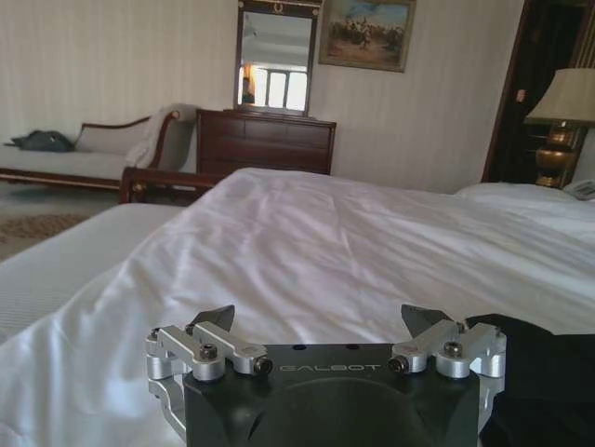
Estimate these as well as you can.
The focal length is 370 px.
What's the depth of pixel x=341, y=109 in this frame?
11.4 ft.
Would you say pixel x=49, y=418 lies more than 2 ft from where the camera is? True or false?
False.
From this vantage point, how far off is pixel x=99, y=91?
11.1 ft.
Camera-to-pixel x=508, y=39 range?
10.9 ft.
